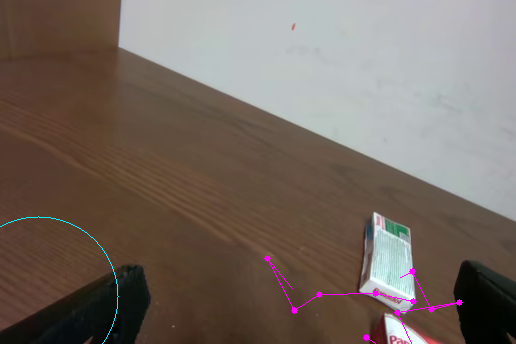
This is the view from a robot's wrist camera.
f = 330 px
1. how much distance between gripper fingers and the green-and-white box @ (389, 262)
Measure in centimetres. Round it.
27 centimetres.
